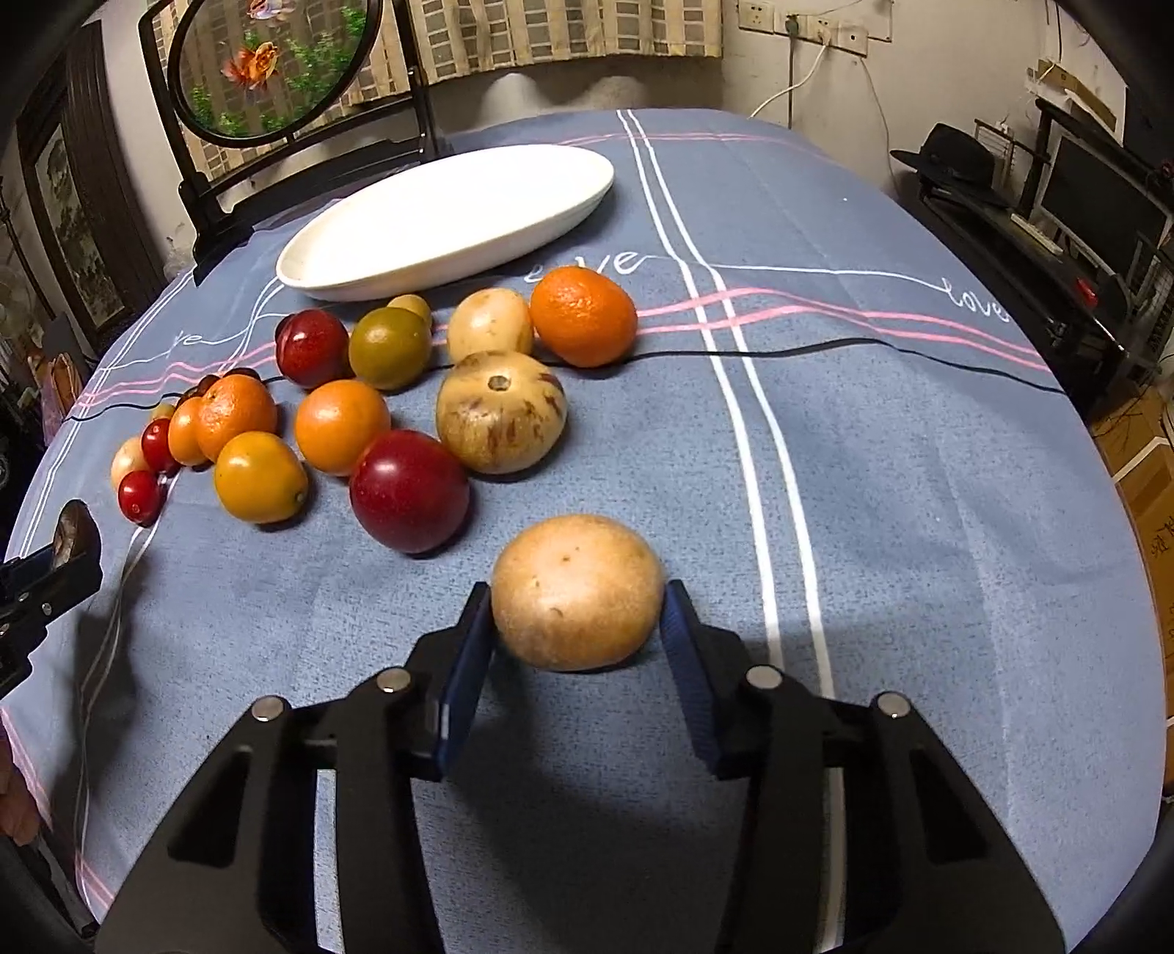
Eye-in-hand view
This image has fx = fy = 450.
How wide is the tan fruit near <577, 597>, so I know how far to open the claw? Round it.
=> 4 cm
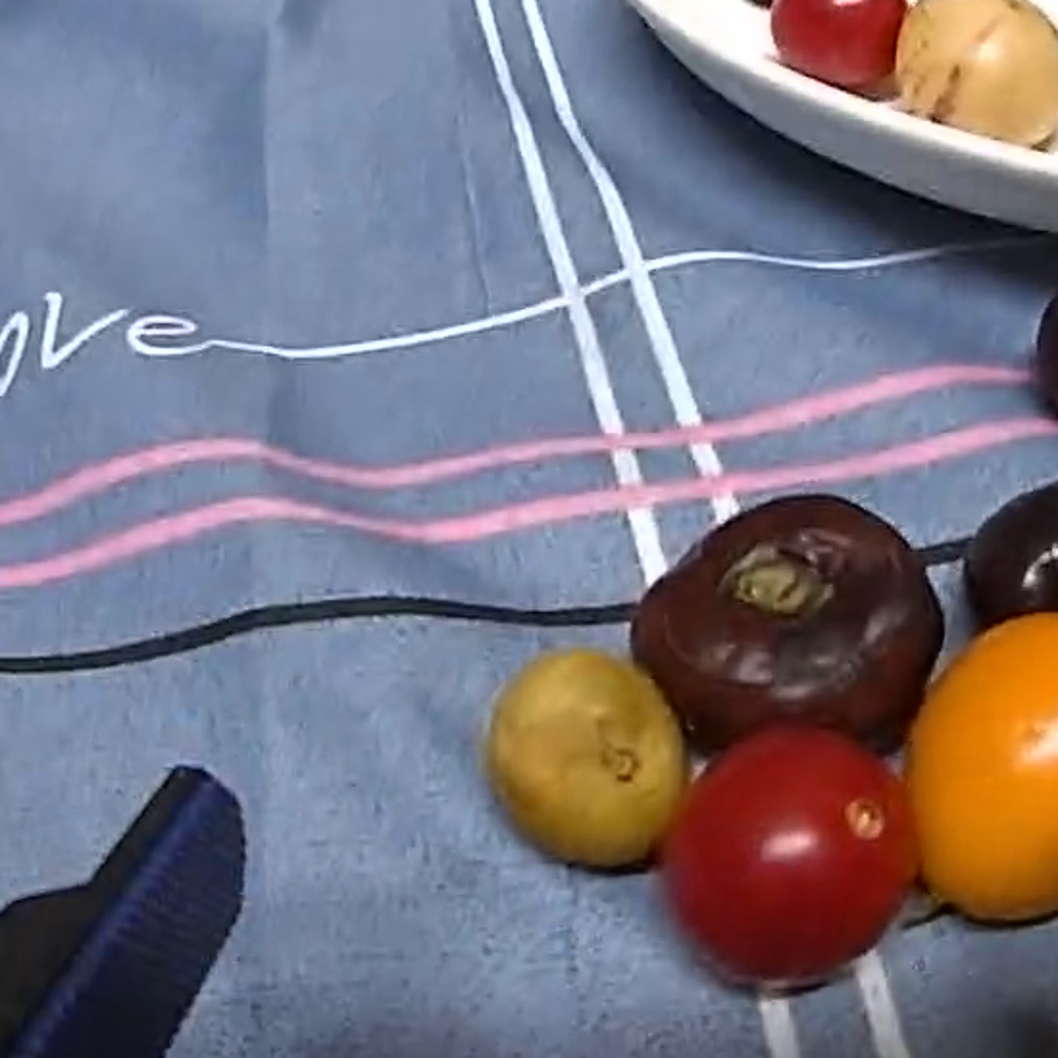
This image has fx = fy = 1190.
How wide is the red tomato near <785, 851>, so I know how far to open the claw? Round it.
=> 3 cm
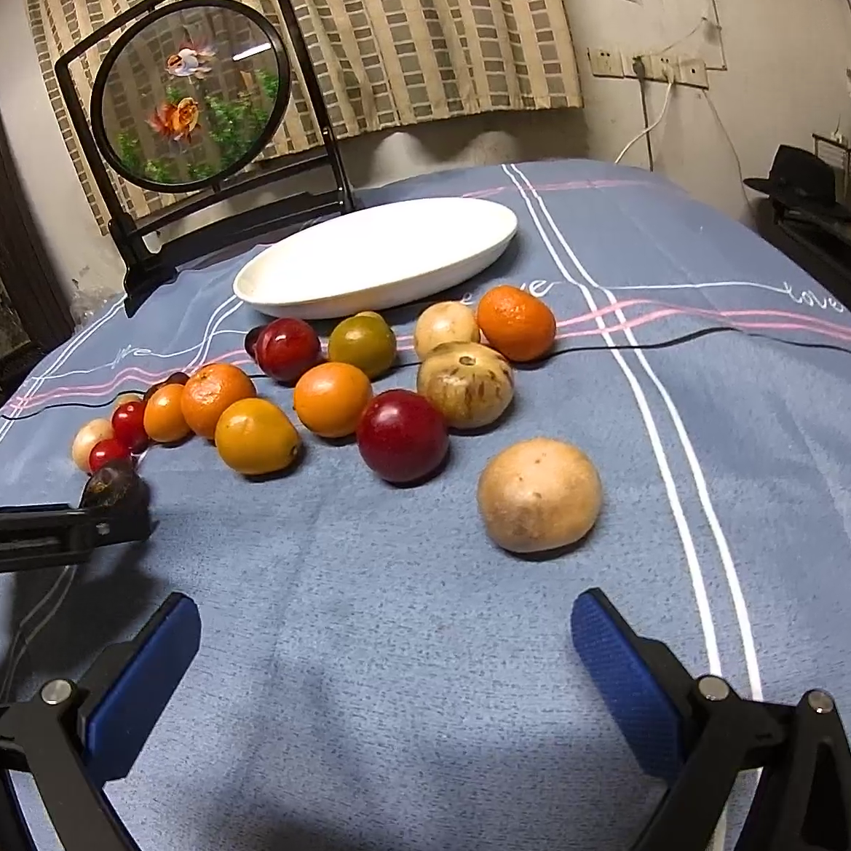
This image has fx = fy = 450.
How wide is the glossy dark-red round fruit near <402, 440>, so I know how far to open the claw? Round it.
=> 4 cm
